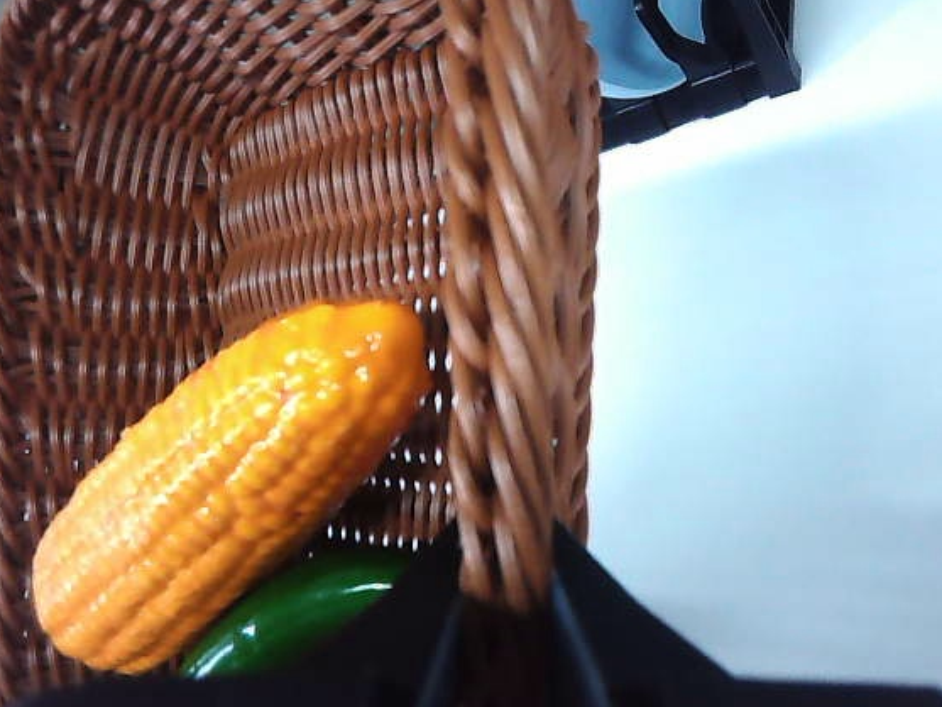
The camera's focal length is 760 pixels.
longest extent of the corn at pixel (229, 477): 11.2 centimetres
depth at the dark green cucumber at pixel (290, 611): 16.0 centimetres
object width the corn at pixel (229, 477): 4.3 centimetres
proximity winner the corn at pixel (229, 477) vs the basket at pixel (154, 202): The corn
